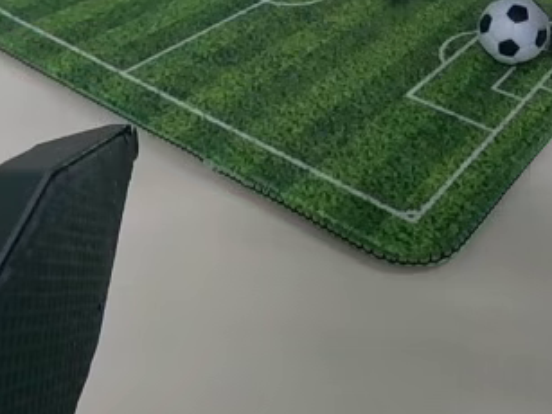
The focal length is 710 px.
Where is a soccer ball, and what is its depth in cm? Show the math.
Position in the image: (513, 27)
Edges: (489, 5), (538, 55)
Size in the image = sqrt((538 - 489)^2 + (55 - 5)^2) = 70 px
Real size: about 2.4 cm
Distance from the camera = focal length * real size / size in the image = 710 * 2.4 / 70 = 24.3 cm
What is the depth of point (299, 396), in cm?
13.8
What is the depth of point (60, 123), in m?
0.21
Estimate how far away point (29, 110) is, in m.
0.22
